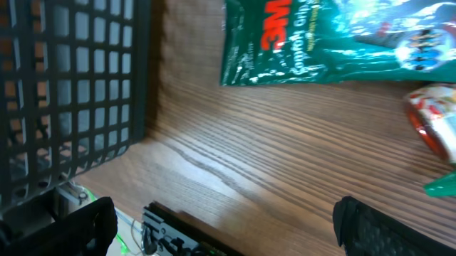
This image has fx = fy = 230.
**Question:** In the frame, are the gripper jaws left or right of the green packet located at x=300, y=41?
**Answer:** left

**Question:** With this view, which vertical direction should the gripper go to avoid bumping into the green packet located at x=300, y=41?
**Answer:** down

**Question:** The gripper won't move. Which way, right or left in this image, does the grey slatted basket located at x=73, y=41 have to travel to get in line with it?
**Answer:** right

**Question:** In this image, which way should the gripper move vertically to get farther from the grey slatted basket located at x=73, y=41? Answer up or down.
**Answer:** down

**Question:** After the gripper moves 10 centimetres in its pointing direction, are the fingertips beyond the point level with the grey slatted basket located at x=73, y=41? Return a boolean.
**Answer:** false

